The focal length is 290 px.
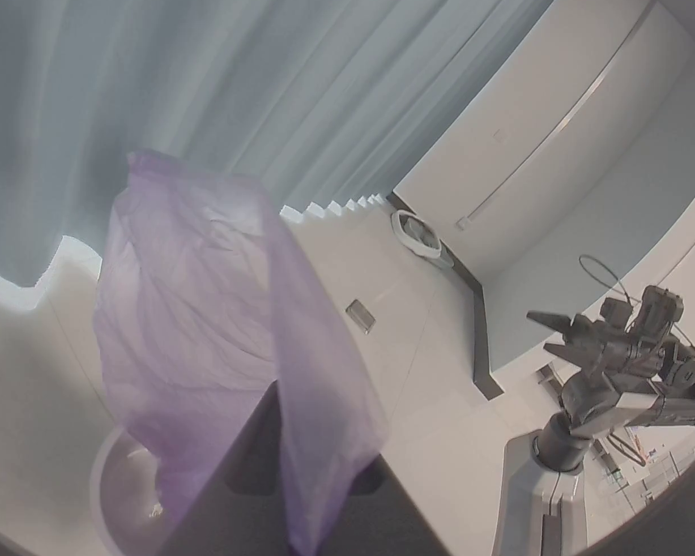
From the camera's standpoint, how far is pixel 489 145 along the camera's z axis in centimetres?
191.3

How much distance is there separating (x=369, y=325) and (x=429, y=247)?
1.054 meters

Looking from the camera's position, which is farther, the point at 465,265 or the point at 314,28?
the point at 465,265

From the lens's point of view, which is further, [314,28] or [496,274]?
[496,274]

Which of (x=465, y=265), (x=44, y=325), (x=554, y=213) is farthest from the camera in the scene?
(x=465, y=265)

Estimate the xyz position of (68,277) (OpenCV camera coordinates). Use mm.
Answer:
(-577, 22, 447)

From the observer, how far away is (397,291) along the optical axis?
1.448 m

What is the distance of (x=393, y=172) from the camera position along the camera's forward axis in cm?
185.8

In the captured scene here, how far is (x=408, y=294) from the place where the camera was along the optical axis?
150.7cm

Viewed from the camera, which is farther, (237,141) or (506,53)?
(506,53)

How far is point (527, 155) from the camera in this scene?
1842mm

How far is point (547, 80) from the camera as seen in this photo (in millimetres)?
1588

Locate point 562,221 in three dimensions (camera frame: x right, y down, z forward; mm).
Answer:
(1522, -339, 1838)

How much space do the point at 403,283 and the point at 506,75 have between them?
1.665 meters

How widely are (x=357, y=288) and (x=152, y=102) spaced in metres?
1.012

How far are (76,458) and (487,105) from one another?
257.7 centimetres

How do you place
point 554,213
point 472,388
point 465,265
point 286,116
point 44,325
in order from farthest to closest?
1. point 465,265
2. point 554,213
3. point 472,388
4. point 286,116
5. point 44,325

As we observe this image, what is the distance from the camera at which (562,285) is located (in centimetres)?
136.5

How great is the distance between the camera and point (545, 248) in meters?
1.806

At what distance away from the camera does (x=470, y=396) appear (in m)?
1.281

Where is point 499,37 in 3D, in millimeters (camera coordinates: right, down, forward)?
(850, -1183, 1141)

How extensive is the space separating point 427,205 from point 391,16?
71.75 inches

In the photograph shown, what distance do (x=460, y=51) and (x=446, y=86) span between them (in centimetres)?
20.7
